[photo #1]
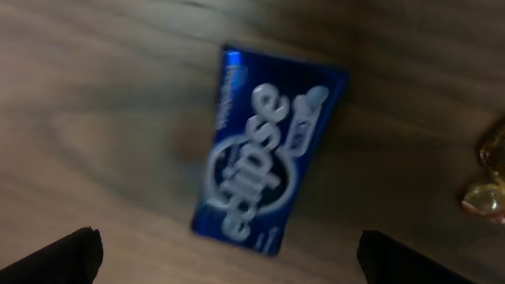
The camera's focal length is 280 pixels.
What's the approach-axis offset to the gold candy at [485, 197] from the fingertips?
around 14 mm
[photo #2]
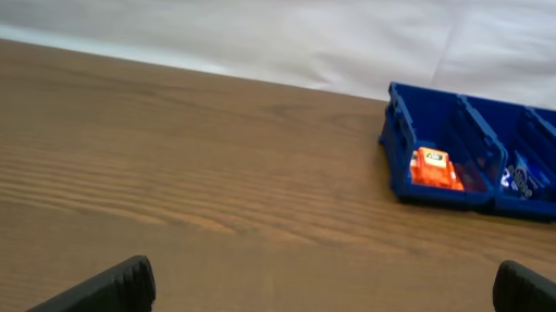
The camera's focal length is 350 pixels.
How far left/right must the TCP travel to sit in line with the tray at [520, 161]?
right 230 mm
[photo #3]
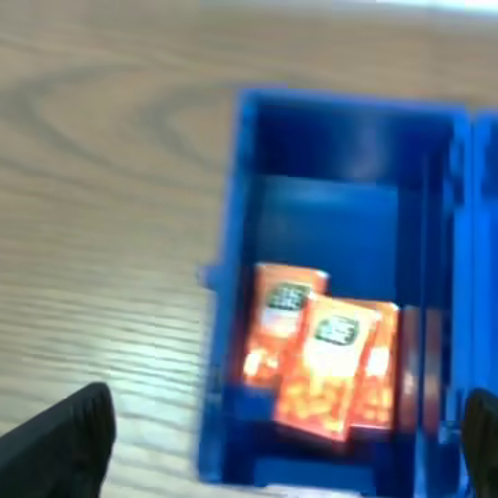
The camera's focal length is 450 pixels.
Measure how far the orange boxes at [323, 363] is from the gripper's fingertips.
around 118 mm
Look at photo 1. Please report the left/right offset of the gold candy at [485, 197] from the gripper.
right 98 mm
